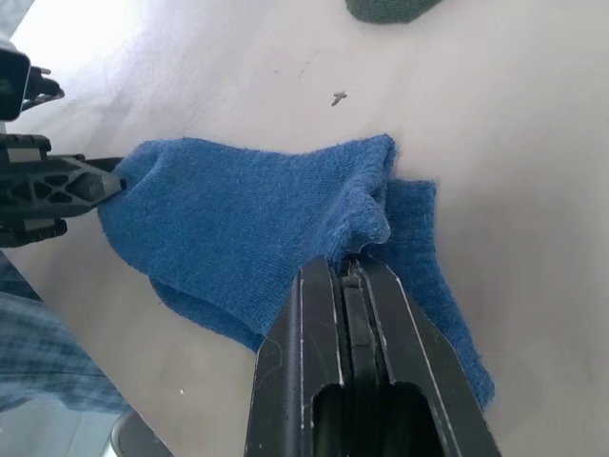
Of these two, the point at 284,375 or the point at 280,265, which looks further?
the point at 280,265

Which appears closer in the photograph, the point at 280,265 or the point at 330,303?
the point at 330,303

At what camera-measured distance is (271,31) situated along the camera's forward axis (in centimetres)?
22.0

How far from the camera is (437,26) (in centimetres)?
16.8

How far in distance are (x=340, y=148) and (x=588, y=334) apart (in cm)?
10.1

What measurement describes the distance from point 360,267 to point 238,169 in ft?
0.333

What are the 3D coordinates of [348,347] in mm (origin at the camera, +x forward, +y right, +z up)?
(63, 8, -20)

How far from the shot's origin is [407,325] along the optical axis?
6.5 cm

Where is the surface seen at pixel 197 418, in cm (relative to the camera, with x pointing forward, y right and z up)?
(16.0, -4.4, -8.2)

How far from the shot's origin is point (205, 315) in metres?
0.146

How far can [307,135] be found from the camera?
183 mm

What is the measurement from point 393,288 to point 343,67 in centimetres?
14.5

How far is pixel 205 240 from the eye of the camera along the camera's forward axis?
0.158m

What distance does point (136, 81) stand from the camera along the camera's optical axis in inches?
10.84

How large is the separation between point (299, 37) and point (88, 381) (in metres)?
0.432

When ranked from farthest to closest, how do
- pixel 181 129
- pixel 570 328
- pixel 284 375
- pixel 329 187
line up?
pixel 181 129, pixel 329 187, pixel 570 328, pixel 284 375

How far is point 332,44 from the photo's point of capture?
7.63 inches

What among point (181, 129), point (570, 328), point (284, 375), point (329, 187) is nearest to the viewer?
point (284, 375)

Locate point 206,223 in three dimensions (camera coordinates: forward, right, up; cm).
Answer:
(16.1, -4.0, 0.2)

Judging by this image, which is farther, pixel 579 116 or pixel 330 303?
pixel 579 116

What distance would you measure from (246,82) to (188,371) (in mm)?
158

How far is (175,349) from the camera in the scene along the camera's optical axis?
0.179 metres
